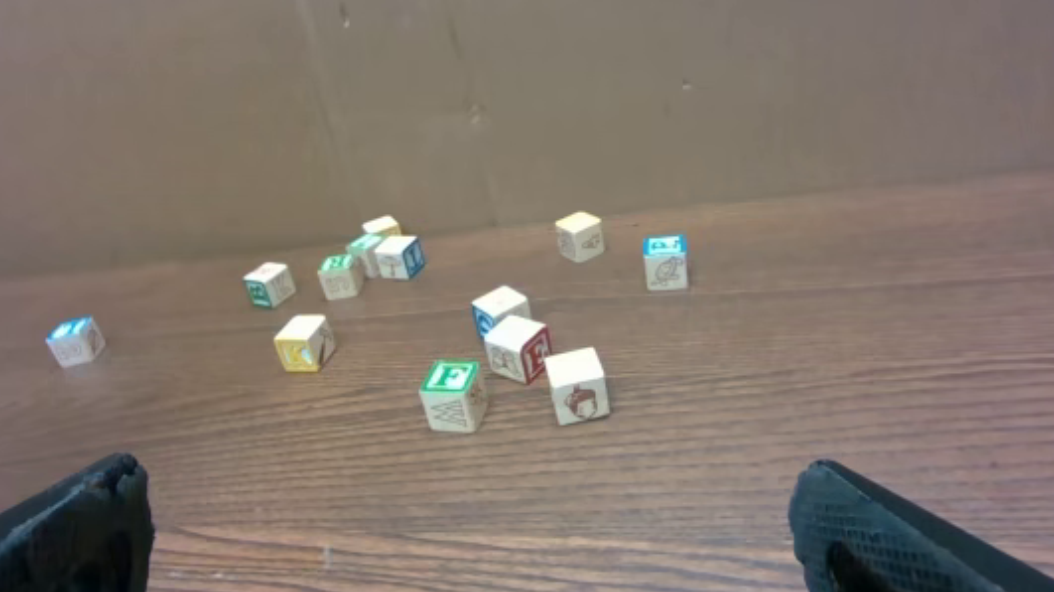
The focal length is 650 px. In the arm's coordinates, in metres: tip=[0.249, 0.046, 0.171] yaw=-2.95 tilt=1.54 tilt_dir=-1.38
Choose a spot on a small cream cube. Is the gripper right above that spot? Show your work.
Small cream cube: at (578, 380)
Where the gripper would land: below the picture
Gap right in the picture: about 0.020 m
Gap up in the picture: about 0.224 m
Picture right, in the arm's axes = (cos(yaw), sin(yaw)) = (cos(-2.95), sin(-2.95)) = (-0.982, -0.190)
Picture up, in the arm's axes = (-sin(yaw), cos(yaw)) = (0.190, -0.982)
Move = gap right * picture right + gap up * picture up = 0.020 * (-0.982, -0.190) + 0.224 * (0.190, -0.982) = (0.023, -0.224) m
New position = tip + move = (0.249, 0.046) + (0.023, -0.224) = (0.272, -0.178) m
Length of the move = sqrt(0.023^2 + (-0.224)^2) = 0.225 m
Lined up (within 0.02 m)? 0.225 >= 0.02, so no
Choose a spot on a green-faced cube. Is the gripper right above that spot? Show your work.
Green-faced cube: at (455, 396)
Where the gripper would land: below the picture
Gap right in the picture: about -0.052 m
Gap up in the picture: about 0.231 m
Picture right, in the arm's axes = (cos(yaw), sin(yaw)) = (cos(-2.95), sin(-2.95)) = (-0.982, -0.190)
Picture up, in the arm's axes = (-sin(yaw), cos(yaw)) = (0.190, -0.982)
Move = gap right * picture right + gap up * picture up = -0.052 * (-0.982, -0.190) + 0.231 * (0.190, -0.982) = (0.095, -0.217) m
New position = tip + move = (0.249, 0.046) + (0.095, -0.217) = (0.344, -0.171) m
Length of the move = sqrt(0.095^2 + (-0.217)^2) = 0.237 m
Lined up (within 0.02 m)? 0.237 >= 0.02, so no
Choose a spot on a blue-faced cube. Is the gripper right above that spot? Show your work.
Blue-faced cube: at (661, 247)
Where the gripper would land: below the picture
Gap right in the picture: about 0.100 m
Gap up in the picture: about 0.363 m
Picture right, in the arm's axes = (cos(yaw), sin(yaw)) = (cos(-2.95), sin(-2.95)) = (-0.982, -0.190)
Picture up, in the arm's axes = (-sin(yaw), cos(yaw)) = (0.190, -0.982)
Move = gap right * picture right + gap up * picture up = 0.100 * (-0.982, -0.190) + 0.363 * (0.190, -0.982) = (-0.029, -0.375) m
New position = tip + move = (0.249, 0.046) + (-0.029, -0.375) = (0.220, -0.329) m
Length of the move = sqrt((-0.029)^2 + (-0.375)^2) = 0.376 m
Lined up (within 0.02 m)? 0.376 >= 0.02, so no
